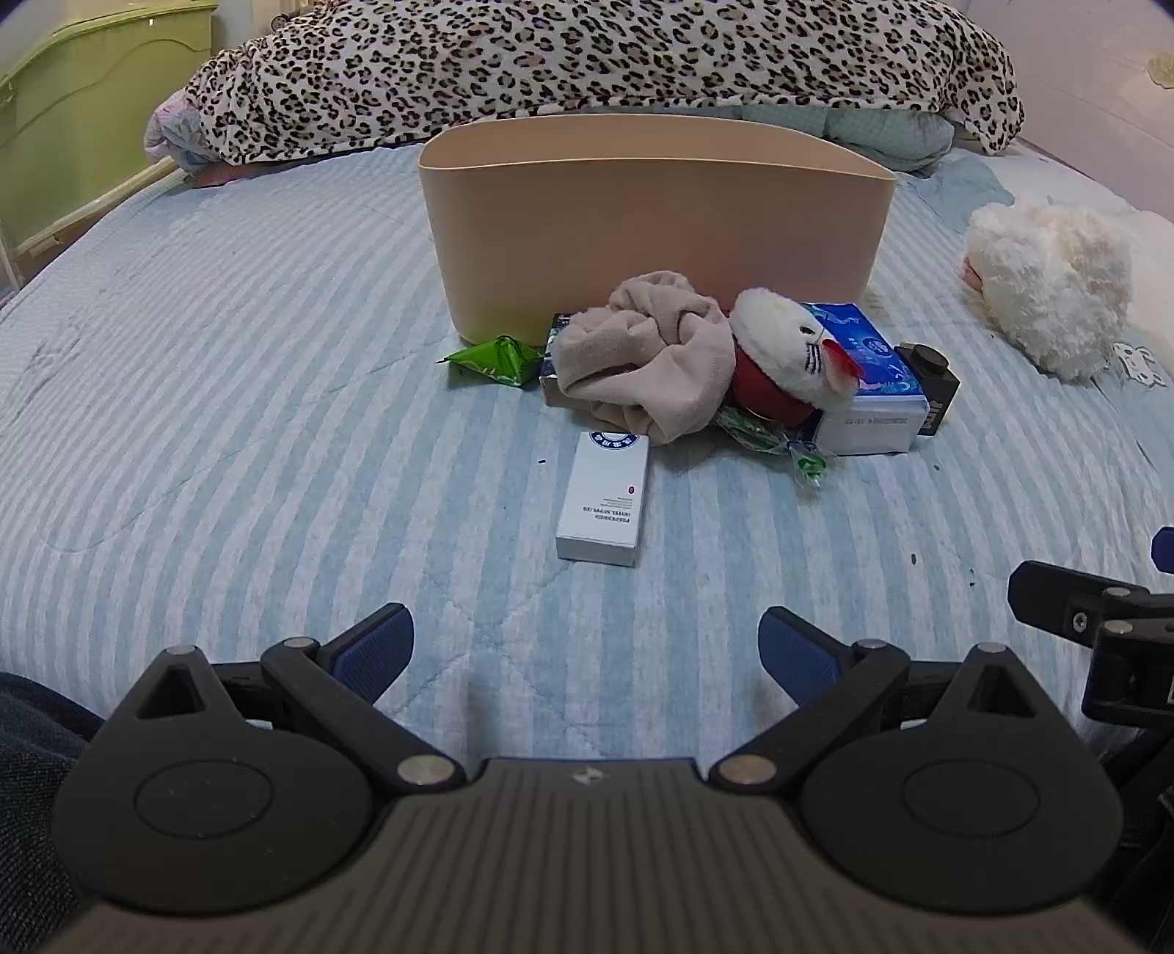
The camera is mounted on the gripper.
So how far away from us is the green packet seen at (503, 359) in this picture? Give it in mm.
288 millimetres.
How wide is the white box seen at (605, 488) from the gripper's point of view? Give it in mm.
30 millimetres.
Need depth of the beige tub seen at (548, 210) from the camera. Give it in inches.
9.9 inches.
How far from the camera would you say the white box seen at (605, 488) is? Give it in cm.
22.4 centimetres.
